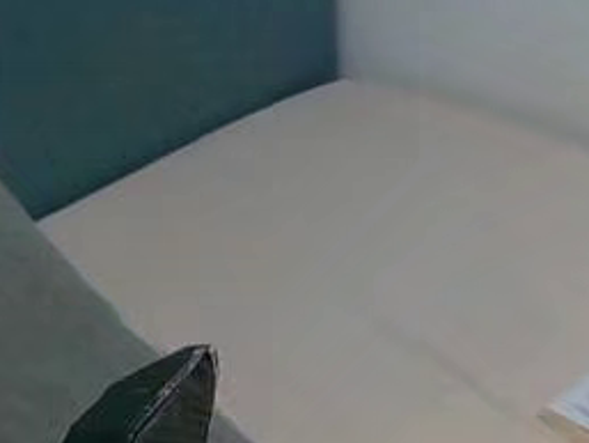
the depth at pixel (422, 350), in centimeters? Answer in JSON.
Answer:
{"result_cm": 72.2}
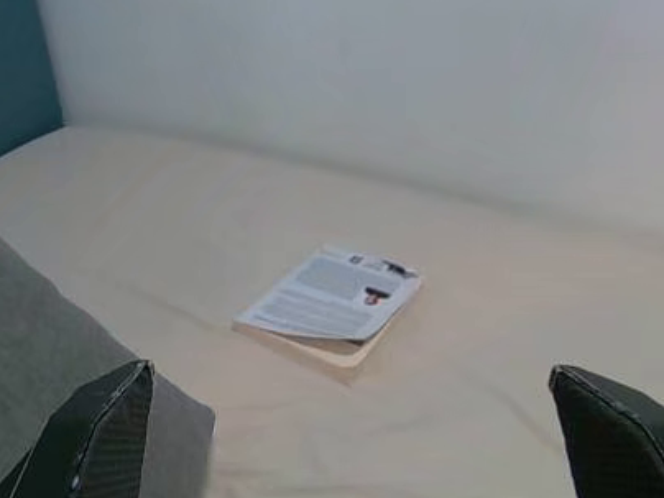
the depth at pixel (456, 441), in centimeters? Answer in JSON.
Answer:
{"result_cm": 57.8}
